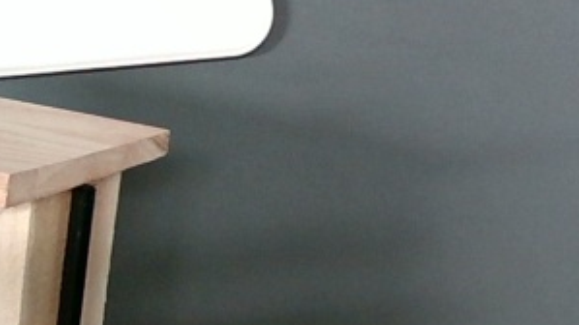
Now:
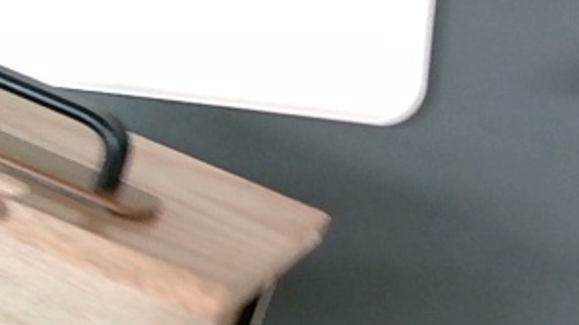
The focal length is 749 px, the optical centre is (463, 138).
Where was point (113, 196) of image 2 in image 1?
out of view
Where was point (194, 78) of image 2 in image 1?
[53, 48]
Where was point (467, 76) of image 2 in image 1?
out of view
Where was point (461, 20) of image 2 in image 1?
out of view
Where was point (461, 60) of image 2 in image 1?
out of view
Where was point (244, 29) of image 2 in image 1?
out of view
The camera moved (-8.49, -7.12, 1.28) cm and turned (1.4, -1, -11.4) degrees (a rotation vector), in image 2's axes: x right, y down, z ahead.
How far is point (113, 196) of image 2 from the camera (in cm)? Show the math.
Match in image 1: out of view, so can't triangulate
Depth by eye ≈ 31.9 cm
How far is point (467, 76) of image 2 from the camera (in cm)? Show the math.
Match in image 1: out of view, so can't triangulate
Depth by eye ≈ 56.7 cm
